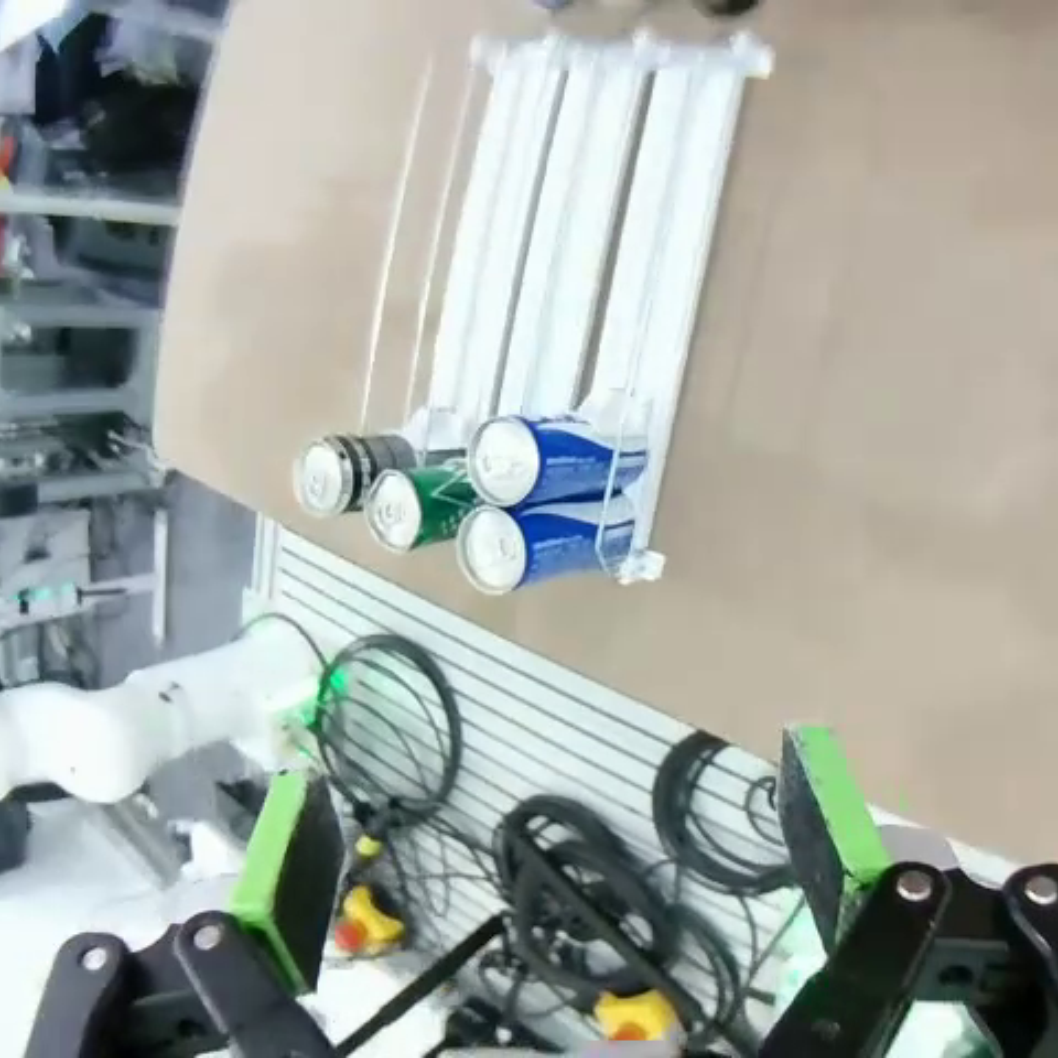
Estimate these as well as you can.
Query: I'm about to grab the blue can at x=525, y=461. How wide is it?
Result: Approximately 4.8 cm.
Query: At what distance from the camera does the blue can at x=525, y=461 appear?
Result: Roughly 44.2 cm from the viewpoint.
